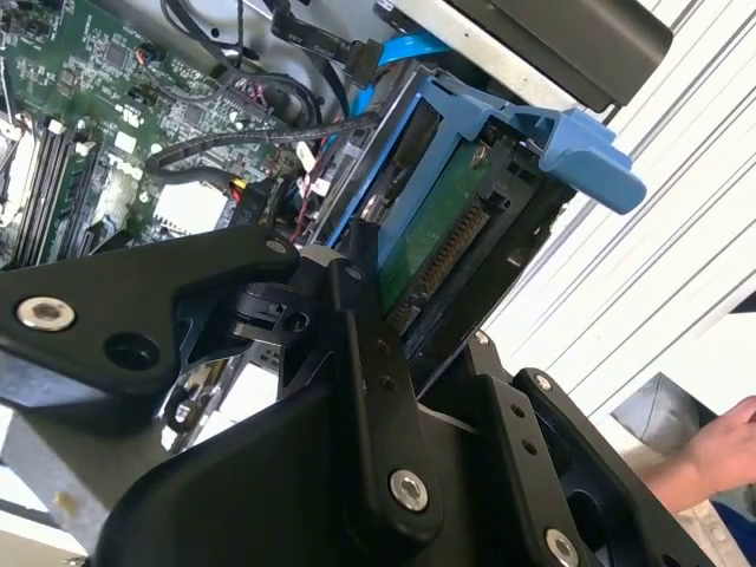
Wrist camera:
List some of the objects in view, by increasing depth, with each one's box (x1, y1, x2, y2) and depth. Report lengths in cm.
green circuit board: [379, 142, 489, 312], 11.8 cm
green circuit board: [0, 0, 293, 263], 31.9 cm
black cable: [142, 61, 228, 104], 32.0 cm
black cable: [164, 0, 321, 125], 32.6 cm

